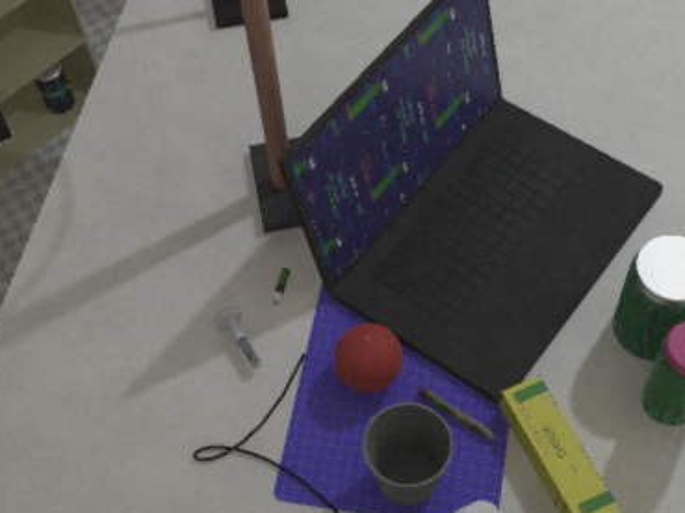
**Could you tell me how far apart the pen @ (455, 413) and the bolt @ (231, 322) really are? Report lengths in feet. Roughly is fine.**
1ft

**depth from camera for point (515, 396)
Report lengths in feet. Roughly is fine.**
4ft

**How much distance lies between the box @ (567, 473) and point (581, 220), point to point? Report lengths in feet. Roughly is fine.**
1ft

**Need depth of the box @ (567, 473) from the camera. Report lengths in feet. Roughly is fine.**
4ft

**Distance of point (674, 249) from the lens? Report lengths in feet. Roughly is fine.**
4ft

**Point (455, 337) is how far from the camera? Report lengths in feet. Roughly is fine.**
4ft

